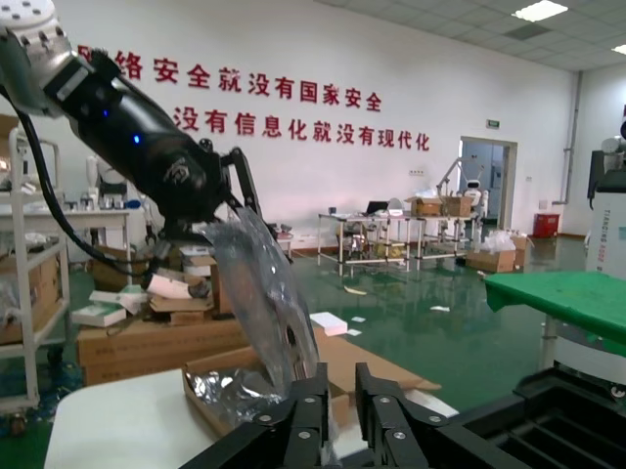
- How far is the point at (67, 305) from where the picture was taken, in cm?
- approximately 223.2 centimeters
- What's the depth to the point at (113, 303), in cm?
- approximately 192.6 centimeters
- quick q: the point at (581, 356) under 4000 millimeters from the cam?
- yes
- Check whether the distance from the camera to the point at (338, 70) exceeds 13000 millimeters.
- no
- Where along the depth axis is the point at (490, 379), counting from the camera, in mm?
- approximately 2193 millimeters
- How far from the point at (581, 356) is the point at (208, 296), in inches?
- approximately 81.0 inches
